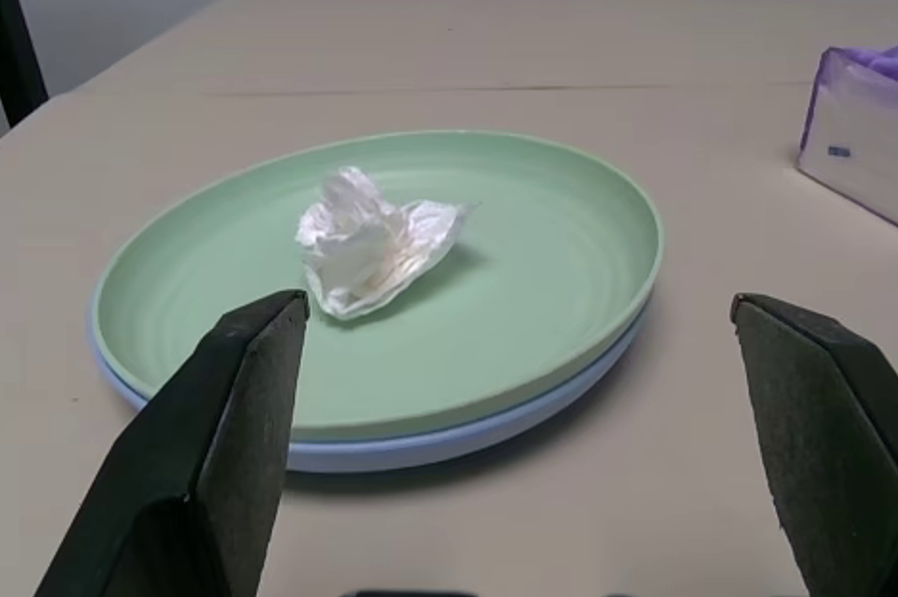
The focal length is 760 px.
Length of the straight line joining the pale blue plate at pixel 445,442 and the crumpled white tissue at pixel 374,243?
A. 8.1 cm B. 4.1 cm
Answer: A. 8.1 cm
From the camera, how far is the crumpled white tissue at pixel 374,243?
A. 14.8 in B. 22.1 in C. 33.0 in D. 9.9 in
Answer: D. 9.9 in
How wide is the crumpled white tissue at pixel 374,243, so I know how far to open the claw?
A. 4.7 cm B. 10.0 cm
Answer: A. 4.7 cm
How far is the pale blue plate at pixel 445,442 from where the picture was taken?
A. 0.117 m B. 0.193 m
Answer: B. 0.193 m
